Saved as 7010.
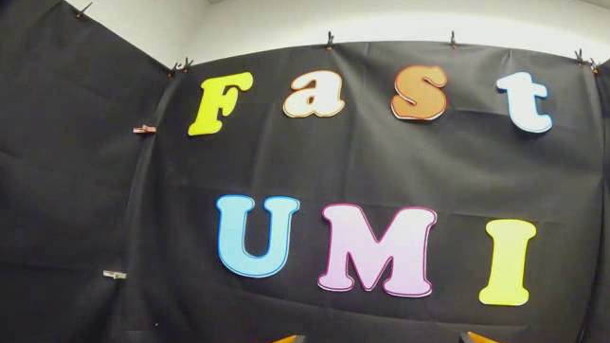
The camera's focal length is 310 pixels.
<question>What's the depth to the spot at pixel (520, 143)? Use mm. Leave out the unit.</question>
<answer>827</answer>
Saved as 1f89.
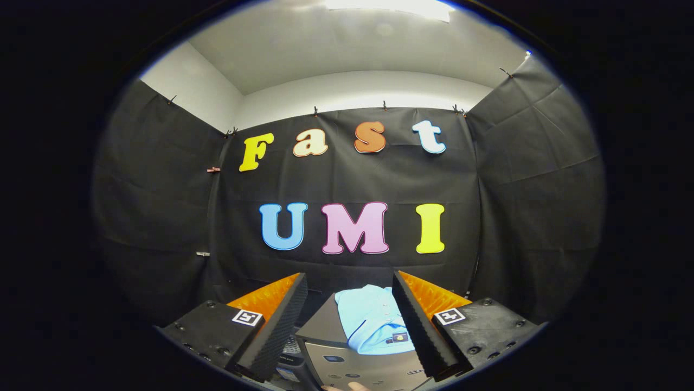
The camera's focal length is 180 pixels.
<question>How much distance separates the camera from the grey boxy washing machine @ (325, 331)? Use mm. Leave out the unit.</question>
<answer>295</answer>
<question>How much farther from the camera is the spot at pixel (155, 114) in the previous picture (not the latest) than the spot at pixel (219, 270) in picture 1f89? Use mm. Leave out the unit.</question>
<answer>554</answer>
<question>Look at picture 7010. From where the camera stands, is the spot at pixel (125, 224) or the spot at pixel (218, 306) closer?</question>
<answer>spot at pixel (218, 306)</answer>
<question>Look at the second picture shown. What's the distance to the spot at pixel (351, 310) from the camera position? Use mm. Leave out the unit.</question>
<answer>382</answer>
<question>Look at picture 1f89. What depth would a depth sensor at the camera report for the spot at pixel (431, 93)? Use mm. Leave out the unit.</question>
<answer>1191</answer>
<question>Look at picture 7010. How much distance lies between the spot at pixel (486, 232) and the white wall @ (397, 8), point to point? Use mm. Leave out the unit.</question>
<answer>1325</answer>
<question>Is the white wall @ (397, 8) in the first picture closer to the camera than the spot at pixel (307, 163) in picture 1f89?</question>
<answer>Nope</answer>
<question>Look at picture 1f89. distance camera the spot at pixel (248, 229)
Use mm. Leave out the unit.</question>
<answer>1002</answer>
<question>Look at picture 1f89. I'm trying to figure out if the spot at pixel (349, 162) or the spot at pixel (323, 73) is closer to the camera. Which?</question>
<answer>spot at pixel (349, 162)</answer>
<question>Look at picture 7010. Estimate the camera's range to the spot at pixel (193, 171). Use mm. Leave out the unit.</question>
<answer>1241</answer>
